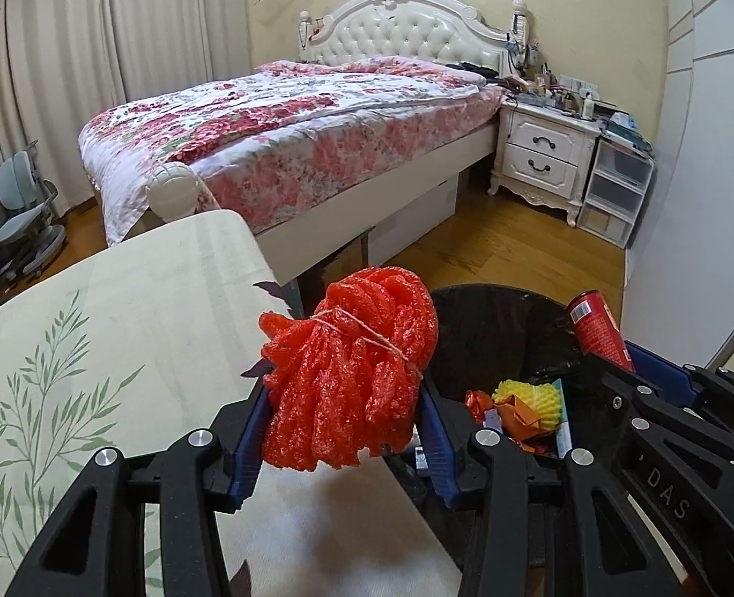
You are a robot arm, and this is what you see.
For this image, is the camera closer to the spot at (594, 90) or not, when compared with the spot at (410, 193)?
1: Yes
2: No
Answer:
2
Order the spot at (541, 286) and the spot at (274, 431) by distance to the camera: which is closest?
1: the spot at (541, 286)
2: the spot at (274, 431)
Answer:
2
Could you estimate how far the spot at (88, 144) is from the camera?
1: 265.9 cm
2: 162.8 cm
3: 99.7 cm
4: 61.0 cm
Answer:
3
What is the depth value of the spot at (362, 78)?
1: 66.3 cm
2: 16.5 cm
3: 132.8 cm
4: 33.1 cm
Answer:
3
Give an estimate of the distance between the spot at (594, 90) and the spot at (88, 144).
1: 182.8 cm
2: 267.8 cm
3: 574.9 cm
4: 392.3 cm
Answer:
2
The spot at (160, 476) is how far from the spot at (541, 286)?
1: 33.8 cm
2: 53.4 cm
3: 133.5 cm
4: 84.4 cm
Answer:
3
